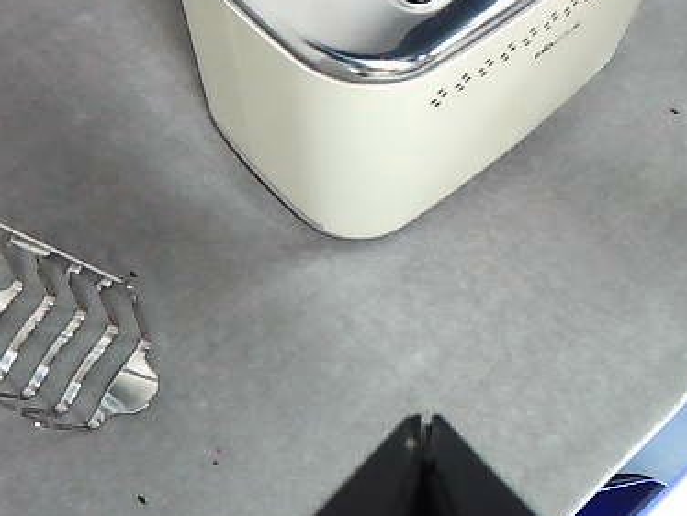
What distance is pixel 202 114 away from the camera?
0.518 metres

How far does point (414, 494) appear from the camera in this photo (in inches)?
4.19

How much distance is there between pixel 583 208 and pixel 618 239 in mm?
28

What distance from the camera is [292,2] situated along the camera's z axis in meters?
0.326

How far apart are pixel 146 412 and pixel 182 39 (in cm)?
23.6

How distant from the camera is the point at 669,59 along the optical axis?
542mm

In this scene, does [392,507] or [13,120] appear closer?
[392,507]

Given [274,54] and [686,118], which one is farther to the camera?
[686,118]

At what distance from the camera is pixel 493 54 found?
351 millimetres

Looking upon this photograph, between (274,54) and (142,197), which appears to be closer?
(274,54)

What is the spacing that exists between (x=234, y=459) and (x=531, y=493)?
0.158m

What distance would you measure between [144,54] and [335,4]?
0.241m

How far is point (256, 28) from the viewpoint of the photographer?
333 millimetres

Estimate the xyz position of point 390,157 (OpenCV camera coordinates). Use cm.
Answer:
(2.2, -4.6, 38.3)

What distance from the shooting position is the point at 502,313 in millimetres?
473

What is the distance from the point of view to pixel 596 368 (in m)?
0.461

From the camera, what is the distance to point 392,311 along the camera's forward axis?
473mm

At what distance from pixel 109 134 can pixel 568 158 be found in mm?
278

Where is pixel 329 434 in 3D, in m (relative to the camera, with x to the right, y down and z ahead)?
(-0.007, 0.094, 0.446)

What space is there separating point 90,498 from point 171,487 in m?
0.039

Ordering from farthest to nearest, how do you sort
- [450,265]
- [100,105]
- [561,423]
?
1. [100,105]
2. [450,265]
3. [561,423]

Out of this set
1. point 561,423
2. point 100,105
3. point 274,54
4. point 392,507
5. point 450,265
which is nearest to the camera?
point 392,507

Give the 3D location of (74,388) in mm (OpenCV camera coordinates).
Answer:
(-139, 68, 451)
